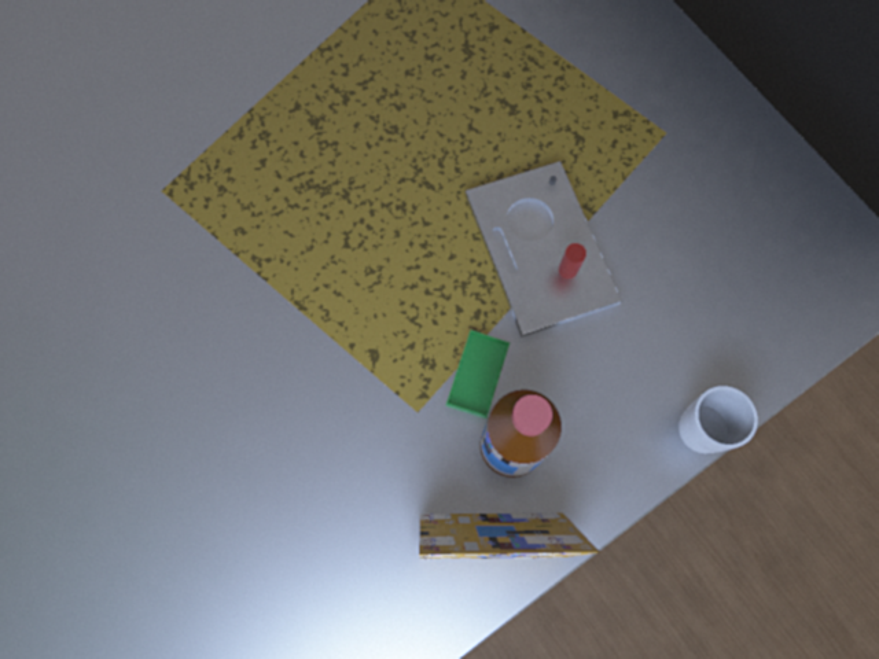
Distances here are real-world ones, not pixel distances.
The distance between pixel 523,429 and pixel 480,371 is 18 centimeters.
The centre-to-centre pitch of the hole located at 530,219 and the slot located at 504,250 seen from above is 4 centimeters.
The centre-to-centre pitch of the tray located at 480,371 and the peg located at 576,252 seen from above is 14 centimeters.
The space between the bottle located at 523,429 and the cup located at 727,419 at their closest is 13 centimeters.
